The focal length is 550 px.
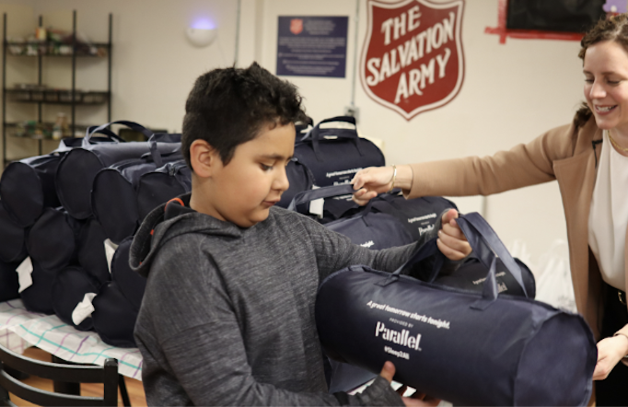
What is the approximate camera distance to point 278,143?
3.03 ft

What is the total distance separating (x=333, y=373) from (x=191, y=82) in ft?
13.0

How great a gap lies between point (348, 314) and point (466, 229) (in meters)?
0.26

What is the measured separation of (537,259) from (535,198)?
0.43 meters

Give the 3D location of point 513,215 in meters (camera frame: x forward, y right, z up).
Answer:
(3.96, 1.43, -0.09)

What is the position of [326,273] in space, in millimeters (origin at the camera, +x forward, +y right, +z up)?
(1127, 25, -143)

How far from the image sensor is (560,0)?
12.1 ft

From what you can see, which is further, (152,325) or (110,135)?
(110,135)

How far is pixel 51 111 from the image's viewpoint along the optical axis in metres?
5.70

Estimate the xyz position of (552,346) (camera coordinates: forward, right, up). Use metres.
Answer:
(0.82, 0.35, -0.21)

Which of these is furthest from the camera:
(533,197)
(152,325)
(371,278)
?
(533,197)

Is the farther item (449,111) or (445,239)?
(449,111)

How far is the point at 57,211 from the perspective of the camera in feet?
6.10

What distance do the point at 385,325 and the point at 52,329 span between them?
1329 mm

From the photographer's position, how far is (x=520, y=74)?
388 centimetres

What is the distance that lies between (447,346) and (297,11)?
4.03m

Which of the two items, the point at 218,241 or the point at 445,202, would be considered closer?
the point at 218,241

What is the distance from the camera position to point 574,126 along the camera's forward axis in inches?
62.7

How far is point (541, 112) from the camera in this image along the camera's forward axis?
12.6ft

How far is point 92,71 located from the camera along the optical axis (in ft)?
17.4

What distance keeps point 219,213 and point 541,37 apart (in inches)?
138

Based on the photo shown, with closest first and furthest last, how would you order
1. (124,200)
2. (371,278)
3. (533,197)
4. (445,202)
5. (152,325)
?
(152,325) → (371,278) → (124,200) → (445,202) → (533,197)

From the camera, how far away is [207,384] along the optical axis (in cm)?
84
